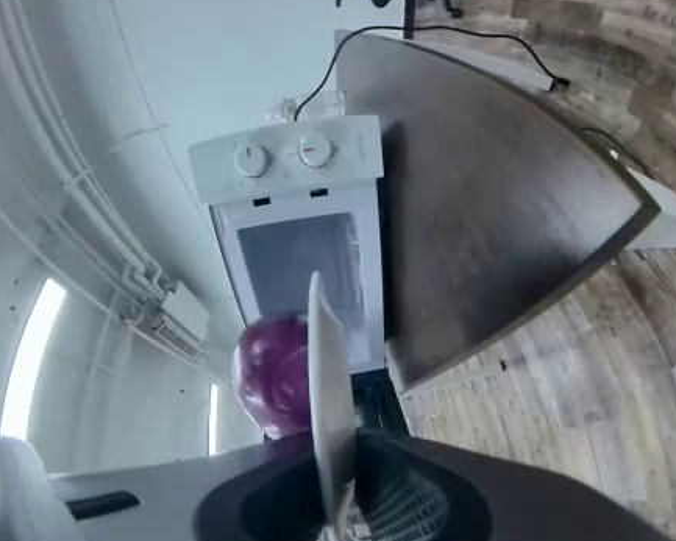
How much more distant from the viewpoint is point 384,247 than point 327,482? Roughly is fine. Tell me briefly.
300mm, approximately.

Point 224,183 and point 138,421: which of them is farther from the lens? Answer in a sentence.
The more distant is point 138,421.

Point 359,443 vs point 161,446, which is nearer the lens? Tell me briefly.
point 359,443

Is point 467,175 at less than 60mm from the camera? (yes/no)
no

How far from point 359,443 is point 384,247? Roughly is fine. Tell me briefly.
312mm

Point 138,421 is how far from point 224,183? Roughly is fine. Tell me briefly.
Straight line: 3344mm.

